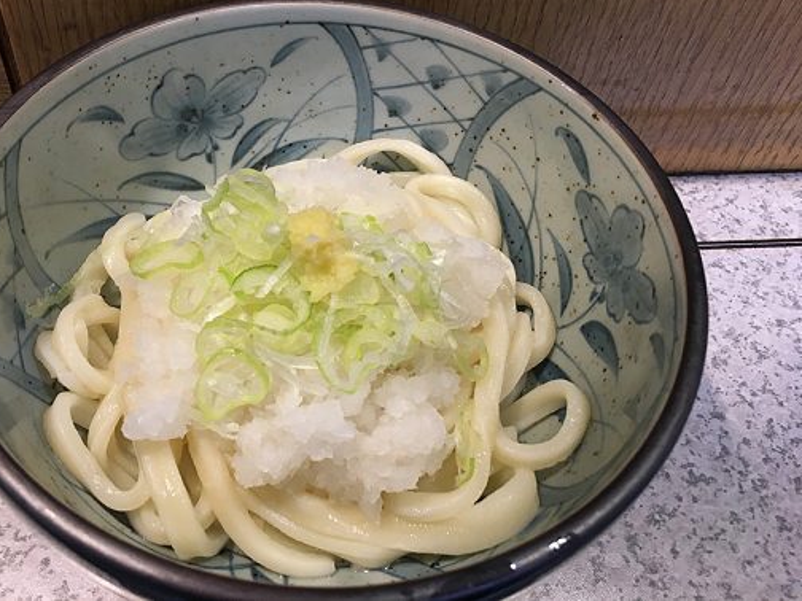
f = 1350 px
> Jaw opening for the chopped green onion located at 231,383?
2 centimeters
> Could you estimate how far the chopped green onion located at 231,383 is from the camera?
31 centimeters
